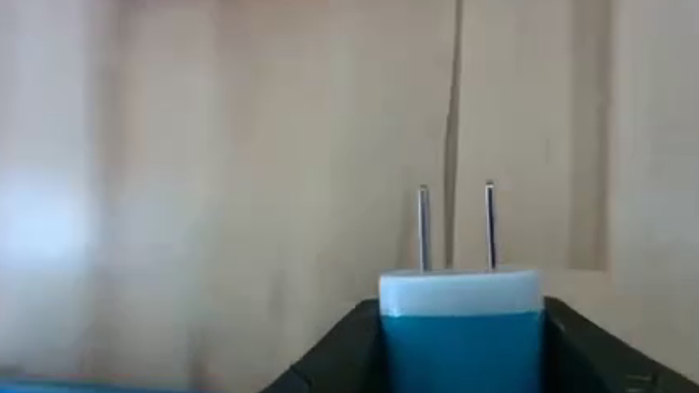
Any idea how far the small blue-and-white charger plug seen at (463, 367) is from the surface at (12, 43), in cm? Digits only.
21.8
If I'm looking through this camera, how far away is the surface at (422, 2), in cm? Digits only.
16.1
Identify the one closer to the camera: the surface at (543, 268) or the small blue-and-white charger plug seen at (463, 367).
small blue-and-white charger plug seen at (463, 367)
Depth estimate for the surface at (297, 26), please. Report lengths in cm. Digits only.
17.6
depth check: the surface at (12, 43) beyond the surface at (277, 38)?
Yes.
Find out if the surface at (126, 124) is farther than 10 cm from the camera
Yes.
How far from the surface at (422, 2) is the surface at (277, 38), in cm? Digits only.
4.9
